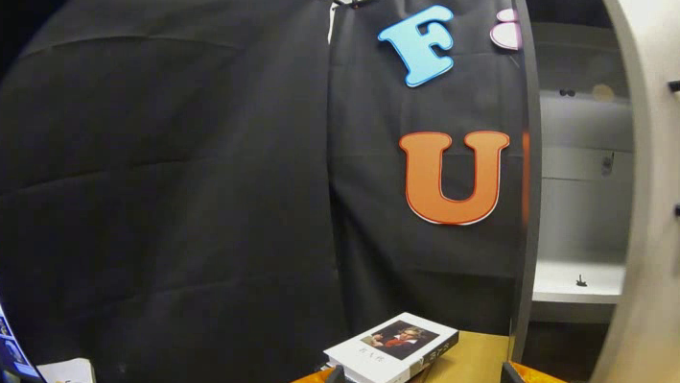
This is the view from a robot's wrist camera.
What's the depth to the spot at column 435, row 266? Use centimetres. Around 79.2 cm.
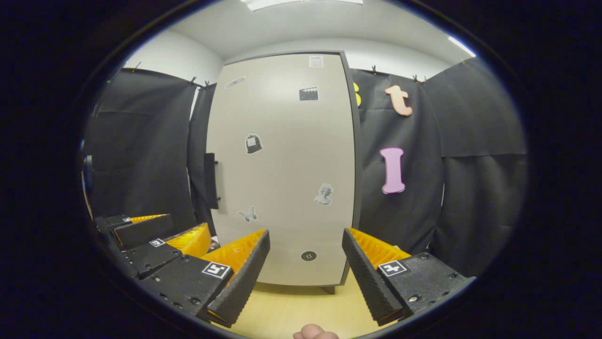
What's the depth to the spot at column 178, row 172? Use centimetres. Around 71.1 cm.
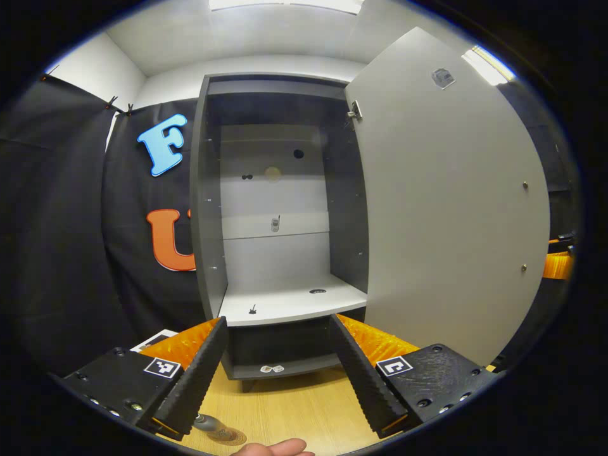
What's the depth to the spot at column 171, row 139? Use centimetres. Around 69.0 cm.
